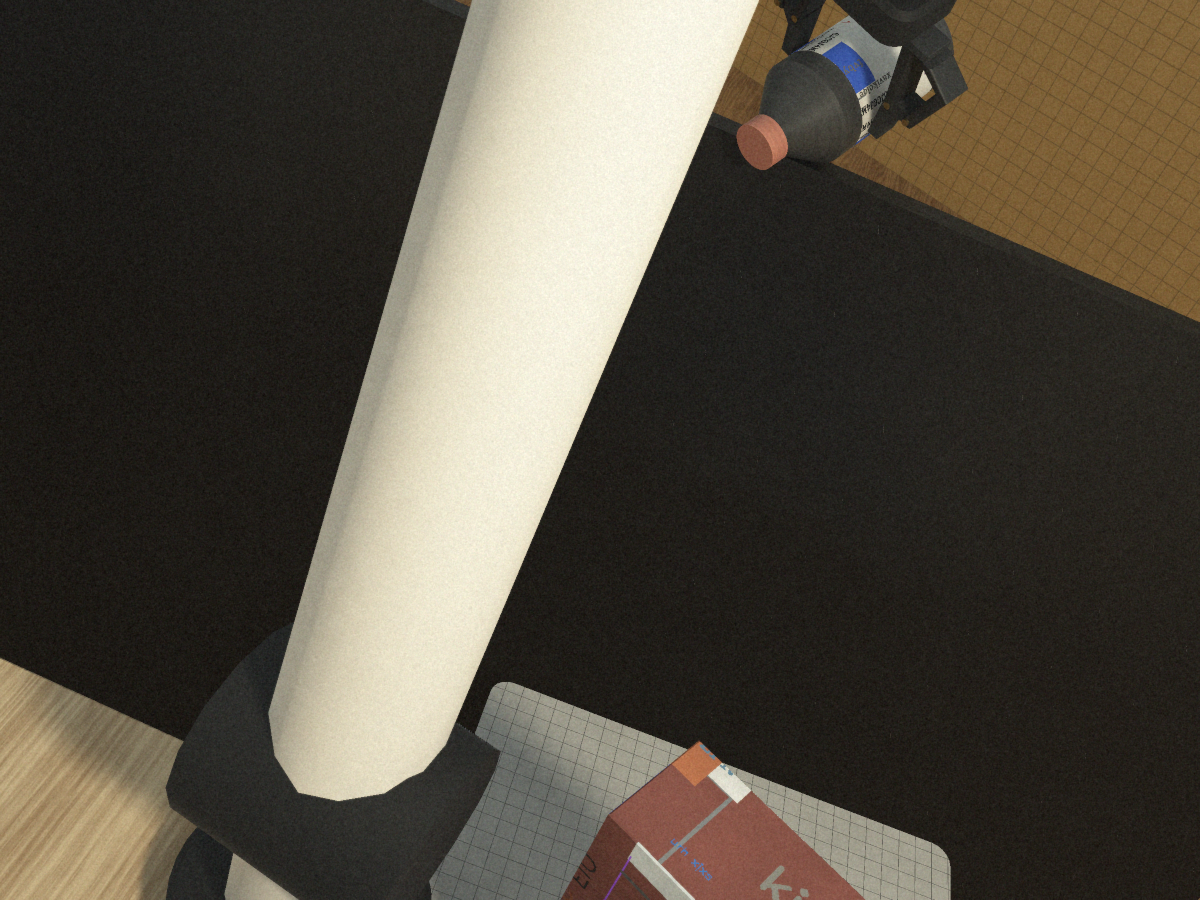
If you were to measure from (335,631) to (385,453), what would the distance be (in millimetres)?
89

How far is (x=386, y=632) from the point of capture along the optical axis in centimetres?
47.3

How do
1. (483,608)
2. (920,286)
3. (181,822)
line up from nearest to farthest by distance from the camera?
(483,608)
(181,822)
(920,286)

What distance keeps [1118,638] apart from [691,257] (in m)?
0.421

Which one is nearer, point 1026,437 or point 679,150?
point 679,150

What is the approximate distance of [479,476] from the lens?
1.407 ft

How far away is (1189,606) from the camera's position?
88.1cm

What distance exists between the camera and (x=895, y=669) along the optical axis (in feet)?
3.250

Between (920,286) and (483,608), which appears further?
(920,286)

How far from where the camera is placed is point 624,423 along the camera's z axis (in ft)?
3.043

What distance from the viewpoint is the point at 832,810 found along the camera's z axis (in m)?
0.840

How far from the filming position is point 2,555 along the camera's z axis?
1.229m

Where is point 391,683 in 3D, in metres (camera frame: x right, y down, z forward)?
(-0.081, 0.091, 0.489)

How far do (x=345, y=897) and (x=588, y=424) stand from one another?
0.465 metres

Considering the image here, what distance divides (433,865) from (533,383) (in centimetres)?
29.8

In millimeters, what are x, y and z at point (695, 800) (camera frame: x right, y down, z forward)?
(41, 151, 542)

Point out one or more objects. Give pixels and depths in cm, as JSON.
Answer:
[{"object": "bottle", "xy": [823, 97], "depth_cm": 73.6}]

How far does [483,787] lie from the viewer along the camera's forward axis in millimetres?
609
